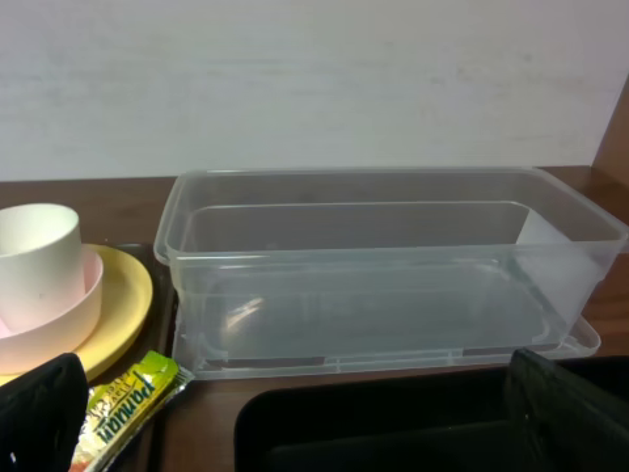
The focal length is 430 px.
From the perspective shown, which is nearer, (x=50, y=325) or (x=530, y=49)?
(x=50, y=325)

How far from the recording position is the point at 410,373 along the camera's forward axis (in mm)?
305

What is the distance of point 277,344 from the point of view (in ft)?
0.994

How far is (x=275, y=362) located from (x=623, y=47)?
640 millimetres

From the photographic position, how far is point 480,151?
25.50 inches

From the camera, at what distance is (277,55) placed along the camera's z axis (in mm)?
534

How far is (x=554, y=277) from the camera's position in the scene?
30.4 cm

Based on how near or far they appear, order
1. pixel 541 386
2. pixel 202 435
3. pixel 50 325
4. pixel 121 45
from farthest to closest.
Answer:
pixel 121 45 > pixel 50 325 > pixel 202 435 > pixel 541 386

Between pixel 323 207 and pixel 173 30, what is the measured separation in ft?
1.031

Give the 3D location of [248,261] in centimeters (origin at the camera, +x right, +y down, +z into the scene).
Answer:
(-4.0, 1.5, 25.5)

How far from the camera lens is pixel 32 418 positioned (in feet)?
0.241

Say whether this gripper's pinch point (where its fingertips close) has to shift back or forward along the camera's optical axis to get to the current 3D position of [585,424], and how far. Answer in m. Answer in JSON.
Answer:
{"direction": "back", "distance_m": 0.021}

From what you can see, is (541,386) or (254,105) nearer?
(541,386)

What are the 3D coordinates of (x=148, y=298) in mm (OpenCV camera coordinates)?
(-132, 49, 328)

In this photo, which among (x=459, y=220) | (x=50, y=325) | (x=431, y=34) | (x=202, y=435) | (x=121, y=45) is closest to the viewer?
(x=202, y=435)

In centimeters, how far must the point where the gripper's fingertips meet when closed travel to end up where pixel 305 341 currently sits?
21.5

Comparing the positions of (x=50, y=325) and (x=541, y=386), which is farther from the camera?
(x=50, y=325)

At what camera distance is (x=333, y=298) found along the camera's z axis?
0.286 meters

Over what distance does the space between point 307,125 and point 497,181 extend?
283 millimetres

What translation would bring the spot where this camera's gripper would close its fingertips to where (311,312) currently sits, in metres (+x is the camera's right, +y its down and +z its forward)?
(0.004, 0.018, 0.197)

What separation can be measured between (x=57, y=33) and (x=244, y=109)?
238 mm

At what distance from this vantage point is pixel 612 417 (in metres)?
0.068

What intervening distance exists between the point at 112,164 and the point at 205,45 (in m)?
0.208

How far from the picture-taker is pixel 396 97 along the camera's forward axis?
1.923ft

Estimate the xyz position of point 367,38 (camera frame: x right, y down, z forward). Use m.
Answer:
(0.067, -0.251, 0.542)

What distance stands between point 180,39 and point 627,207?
602 mm

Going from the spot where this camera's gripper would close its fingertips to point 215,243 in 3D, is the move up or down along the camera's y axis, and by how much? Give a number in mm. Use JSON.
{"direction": "up", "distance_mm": 28}
